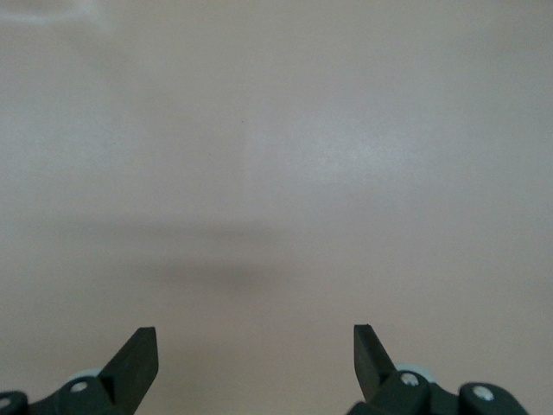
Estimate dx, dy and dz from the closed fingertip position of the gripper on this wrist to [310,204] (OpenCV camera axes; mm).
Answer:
(68, -68, 434)

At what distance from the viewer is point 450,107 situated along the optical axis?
0.577m

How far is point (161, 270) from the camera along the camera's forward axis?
61.4 centimetres

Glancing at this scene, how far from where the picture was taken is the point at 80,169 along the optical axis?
60.4cm

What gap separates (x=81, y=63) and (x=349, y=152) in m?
0.503

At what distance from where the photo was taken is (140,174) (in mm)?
602

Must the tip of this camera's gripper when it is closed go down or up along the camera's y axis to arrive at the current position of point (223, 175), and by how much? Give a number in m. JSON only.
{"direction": "up", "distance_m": 0.119}

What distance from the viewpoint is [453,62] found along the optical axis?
22.45 inches

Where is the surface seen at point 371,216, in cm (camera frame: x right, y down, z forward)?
(16.5, 1.4, 59.6)

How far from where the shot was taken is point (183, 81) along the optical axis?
1.933ft

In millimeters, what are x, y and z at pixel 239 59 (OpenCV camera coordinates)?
(-68, -262, 583)

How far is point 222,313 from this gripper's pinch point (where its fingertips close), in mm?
482

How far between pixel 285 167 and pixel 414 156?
0.227m

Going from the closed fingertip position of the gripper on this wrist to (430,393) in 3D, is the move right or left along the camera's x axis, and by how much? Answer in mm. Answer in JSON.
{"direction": "right", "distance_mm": 56}

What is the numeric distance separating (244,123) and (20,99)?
40.9 centimetres

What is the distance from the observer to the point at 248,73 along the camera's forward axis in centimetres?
58.5

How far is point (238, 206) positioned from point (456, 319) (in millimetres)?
448

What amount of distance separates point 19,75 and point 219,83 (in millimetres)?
362

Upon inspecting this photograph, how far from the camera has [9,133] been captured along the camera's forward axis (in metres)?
0.603

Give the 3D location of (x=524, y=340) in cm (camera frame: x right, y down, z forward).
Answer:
(44.7, 23.9, 60.3)

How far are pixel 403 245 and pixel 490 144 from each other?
0.757ft

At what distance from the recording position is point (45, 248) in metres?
0.616
